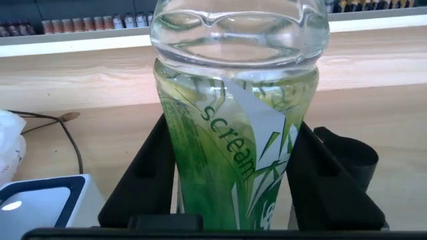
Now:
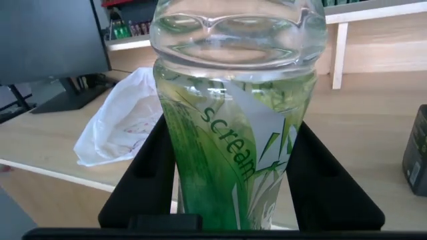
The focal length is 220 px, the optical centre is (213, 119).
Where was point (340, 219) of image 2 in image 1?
on the gripper
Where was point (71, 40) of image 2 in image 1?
out of view
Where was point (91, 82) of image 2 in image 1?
out of view
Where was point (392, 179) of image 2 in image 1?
out of view
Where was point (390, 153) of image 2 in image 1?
[280, 219]
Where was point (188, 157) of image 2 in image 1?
on the gripper
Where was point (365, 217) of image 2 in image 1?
on the gripper
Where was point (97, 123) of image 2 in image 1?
out of view
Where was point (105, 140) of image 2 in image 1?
out of view
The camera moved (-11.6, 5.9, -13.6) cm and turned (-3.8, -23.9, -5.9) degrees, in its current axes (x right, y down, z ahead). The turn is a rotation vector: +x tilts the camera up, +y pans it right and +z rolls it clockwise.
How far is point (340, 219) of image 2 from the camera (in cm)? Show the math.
Match in image 1: it moves with the camera, so can't triangulate
Depth: about 6.6 cm
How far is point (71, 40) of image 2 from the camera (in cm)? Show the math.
Match in image 1: out of view, so can't triangulate
Depth: about 74.2 cm
